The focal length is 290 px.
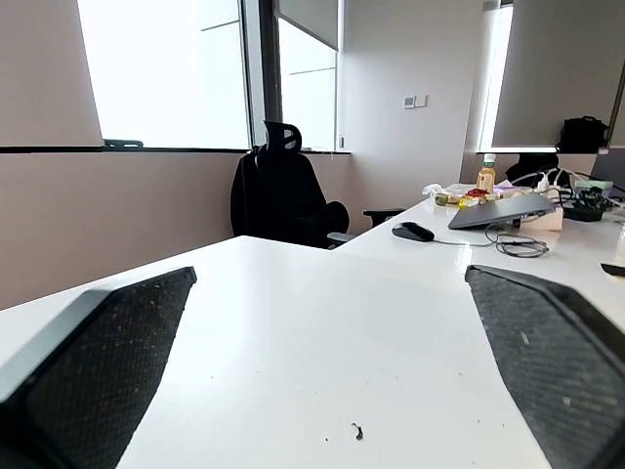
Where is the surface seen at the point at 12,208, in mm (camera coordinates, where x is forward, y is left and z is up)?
(804, 853, 123)

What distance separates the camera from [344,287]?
447 millimetres

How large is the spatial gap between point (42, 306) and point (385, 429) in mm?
449

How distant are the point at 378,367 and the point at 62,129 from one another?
3.851ft

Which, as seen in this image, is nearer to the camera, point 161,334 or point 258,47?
point 161,334

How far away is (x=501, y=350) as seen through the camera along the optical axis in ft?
0.25

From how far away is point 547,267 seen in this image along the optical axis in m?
0.54

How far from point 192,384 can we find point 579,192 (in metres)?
1.41

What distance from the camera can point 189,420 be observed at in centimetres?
22.5

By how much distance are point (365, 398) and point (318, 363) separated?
0.06 meters

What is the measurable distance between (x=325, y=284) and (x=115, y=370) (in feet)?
1.30

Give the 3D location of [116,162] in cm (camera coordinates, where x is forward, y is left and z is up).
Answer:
(101.7, 70.8, 31.1)

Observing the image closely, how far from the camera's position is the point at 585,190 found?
1.15 m

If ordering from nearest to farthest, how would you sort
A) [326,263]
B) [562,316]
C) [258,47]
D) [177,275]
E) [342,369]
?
[562,316]
[177,275]
[342,369]
[326,263]
[258,47]

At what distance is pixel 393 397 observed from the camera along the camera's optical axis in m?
0.25

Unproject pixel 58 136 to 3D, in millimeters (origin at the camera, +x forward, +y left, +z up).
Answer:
(906, 814, 359)

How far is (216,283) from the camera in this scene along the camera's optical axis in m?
0.46

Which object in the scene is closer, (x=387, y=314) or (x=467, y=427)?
(x=467, y=427)

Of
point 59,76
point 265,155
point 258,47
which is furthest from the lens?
point 258,47

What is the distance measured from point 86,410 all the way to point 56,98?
4.064 ft

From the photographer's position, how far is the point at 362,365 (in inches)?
11.16

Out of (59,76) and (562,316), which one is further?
(59,76)

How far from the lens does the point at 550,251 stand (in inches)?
24.28
